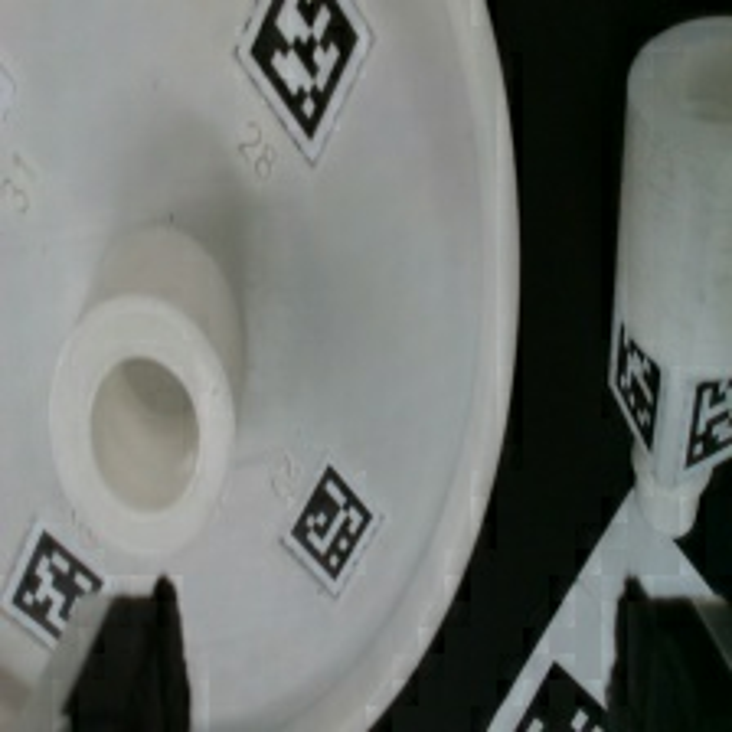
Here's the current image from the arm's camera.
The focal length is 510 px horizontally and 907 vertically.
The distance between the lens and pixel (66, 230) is 139 mm.
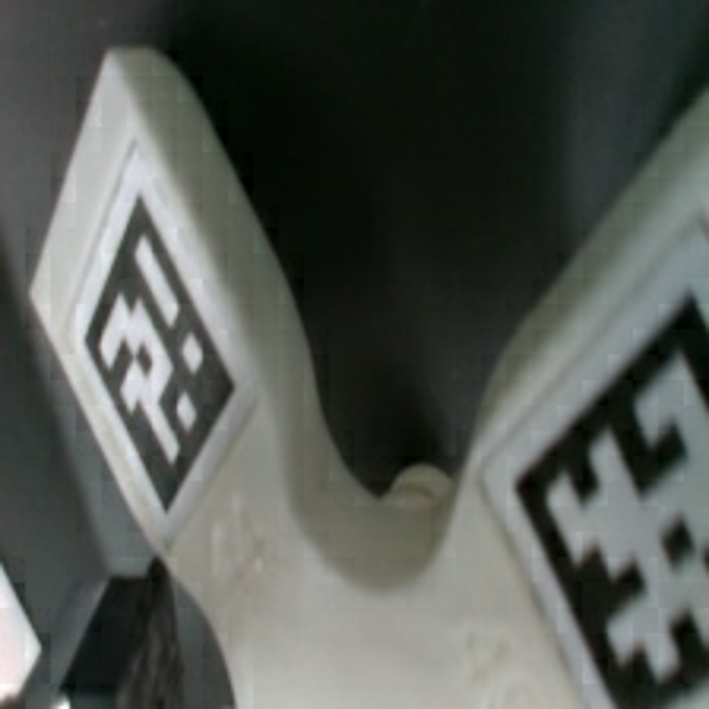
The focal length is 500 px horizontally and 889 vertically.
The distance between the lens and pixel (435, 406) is 99 mm.
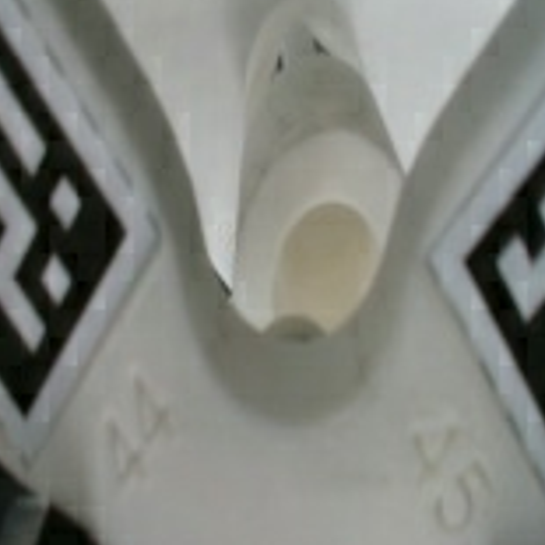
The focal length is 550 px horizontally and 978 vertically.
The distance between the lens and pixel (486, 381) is 65 mm.
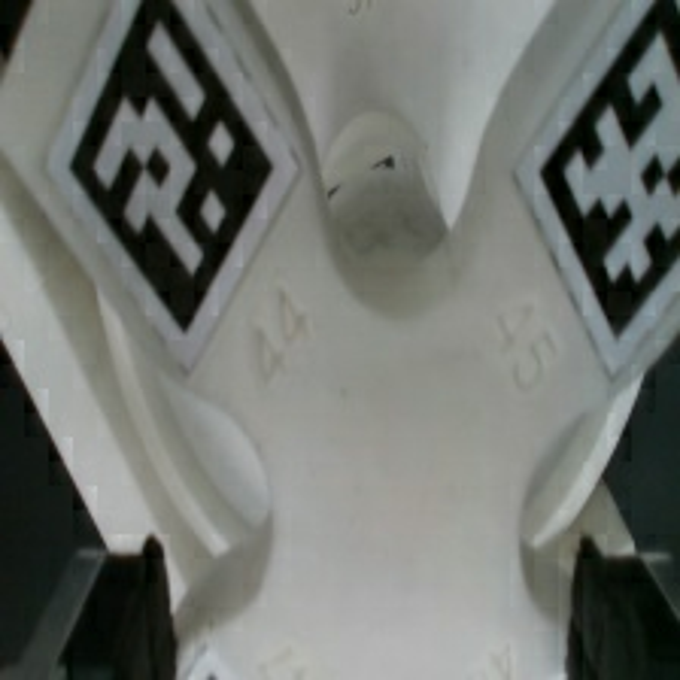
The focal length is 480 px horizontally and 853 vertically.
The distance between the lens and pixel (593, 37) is 62 mm.
